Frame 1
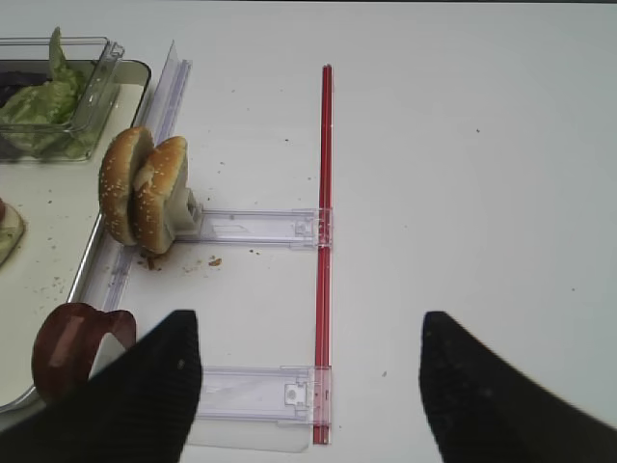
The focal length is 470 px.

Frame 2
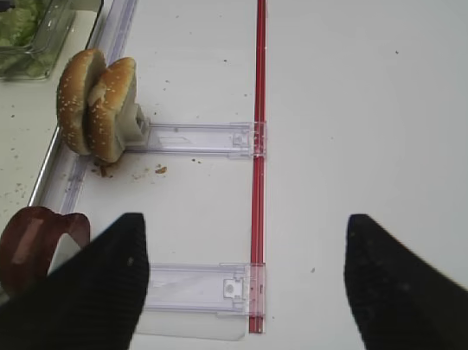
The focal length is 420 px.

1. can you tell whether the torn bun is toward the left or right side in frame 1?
Left.
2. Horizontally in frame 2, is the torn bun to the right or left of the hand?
Left.
